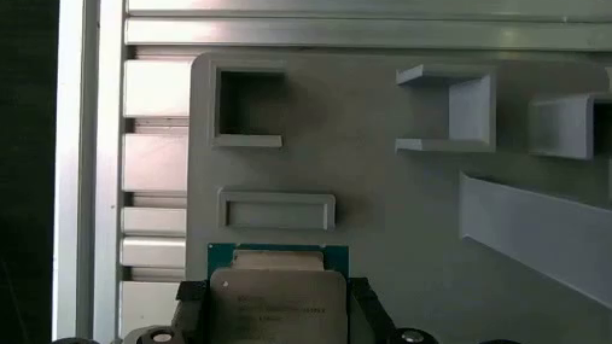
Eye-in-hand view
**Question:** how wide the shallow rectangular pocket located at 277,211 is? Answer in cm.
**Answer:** 2.0 cm

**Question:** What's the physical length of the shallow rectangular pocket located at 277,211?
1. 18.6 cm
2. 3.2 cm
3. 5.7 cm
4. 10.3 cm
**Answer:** 3.

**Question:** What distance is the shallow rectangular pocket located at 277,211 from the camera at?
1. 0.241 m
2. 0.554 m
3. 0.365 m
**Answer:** 1.

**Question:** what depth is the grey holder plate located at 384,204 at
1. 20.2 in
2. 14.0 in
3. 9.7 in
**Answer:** 3.

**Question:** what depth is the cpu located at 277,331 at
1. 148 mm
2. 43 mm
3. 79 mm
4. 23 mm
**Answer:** 1.

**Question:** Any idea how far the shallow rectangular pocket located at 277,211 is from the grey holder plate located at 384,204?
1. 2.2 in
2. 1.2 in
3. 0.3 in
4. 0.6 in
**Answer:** 1.

